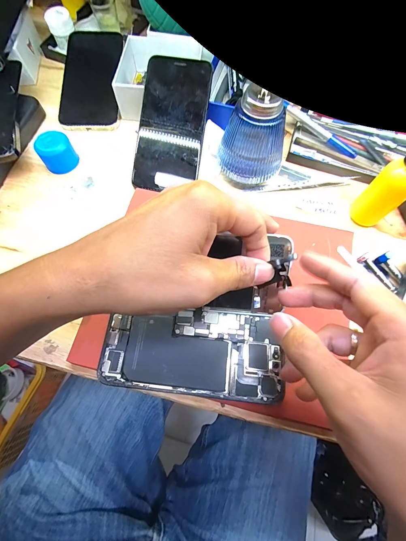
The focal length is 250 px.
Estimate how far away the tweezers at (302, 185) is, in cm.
30.0
